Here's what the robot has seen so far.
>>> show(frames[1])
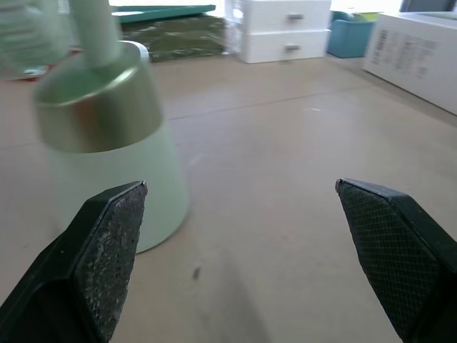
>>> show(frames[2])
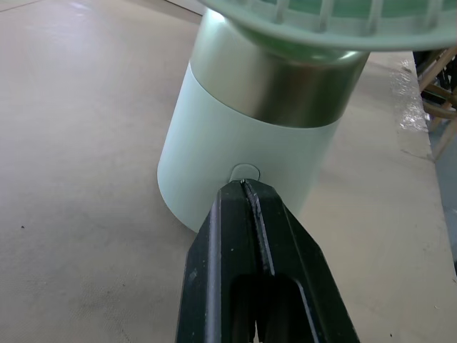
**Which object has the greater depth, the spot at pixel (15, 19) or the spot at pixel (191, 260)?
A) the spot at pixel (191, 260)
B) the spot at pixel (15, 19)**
B

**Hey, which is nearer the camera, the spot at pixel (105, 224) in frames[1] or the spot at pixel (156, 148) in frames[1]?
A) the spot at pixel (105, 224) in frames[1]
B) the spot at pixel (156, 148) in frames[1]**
A

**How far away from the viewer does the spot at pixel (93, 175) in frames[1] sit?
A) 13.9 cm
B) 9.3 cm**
A

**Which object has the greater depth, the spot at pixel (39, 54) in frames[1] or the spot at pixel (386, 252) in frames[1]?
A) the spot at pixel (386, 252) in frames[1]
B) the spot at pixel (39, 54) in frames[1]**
B

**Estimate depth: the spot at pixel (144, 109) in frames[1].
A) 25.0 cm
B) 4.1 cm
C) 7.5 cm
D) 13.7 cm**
D

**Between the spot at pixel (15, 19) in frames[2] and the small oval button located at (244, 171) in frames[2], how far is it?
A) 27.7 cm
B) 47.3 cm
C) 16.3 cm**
A

